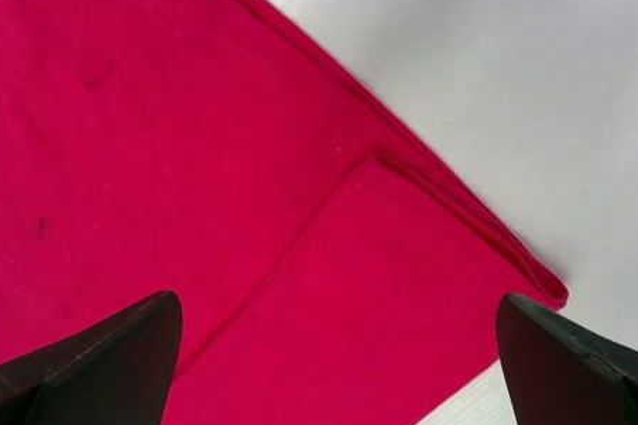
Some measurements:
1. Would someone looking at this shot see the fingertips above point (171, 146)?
no
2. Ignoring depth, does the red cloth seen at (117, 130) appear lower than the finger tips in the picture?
no
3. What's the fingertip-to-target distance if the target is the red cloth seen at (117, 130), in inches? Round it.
6 inches
